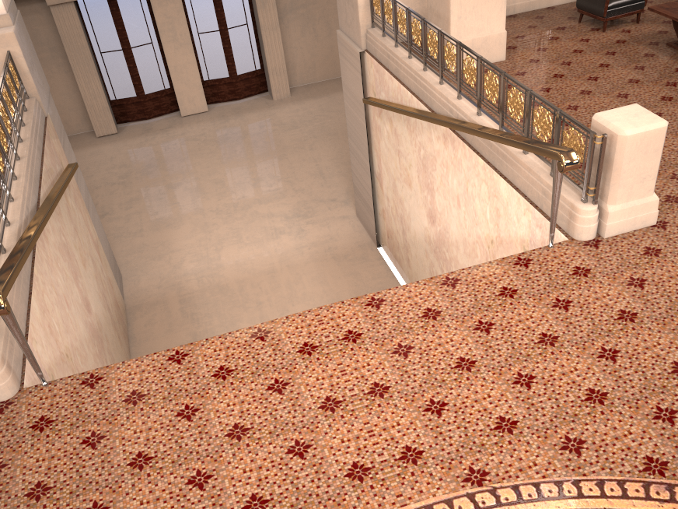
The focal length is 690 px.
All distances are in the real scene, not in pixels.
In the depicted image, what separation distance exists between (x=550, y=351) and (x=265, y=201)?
28.7 feet

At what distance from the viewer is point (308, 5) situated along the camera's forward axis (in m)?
16.0

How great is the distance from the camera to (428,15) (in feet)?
27.8

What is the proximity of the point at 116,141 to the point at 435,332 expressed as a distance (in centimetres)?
1252

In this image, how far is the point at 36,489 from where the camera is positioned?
373 centimetres

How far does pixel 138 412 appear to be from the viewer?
4139mm

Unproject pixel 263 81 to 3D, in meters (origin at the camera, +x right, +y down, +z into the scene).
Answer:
(-1.73, -3.96, 16.49)

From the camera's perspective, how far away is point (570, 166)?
4.59 m

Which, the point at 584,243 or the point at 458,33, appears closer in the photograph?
the point at 584,243

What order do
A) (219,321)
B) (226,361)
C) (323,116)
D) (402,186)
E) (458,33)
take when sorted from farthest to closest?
(323,116) → (219,321) → (402,186) → (458,33) → (226,361)

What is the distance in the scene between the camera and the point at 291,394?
4.12m

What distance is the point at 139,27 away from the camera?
1512 cm

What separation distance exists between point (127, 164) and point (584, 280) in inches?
451

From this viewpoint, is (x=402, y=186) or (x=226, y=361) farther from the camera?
(x=402, y=186)

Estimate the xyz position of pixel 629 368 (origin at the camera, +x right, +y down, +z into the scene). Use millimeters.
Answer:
(1724, 673, 3986)

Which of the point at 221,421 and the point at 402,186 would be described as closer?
the point at 221,421

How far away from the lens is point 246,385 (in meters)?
4.23

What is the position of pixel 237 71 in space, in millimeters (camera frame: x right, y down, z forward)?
(-2281, -4084, 16100)

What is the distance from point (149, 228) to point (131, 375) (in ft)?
26.1

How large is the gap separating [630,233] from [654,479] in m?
2.28

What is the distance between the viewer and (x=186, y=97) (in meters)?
15.8

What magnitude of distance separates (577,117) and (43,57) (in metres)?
12.1

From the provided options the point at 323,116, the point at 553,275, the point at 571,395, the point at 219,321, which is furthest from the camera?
the point at 323,116
